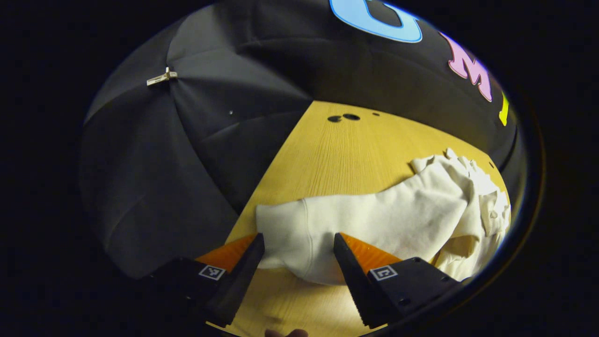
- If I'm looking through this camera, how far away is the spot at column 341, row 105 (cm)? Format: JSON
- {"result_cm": 51.1}
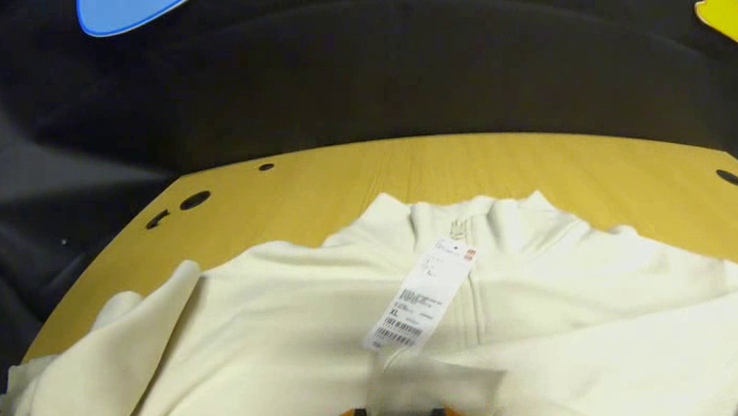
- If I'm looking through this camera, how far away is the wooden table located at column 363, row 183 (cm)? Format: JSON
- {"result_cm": 41.3}
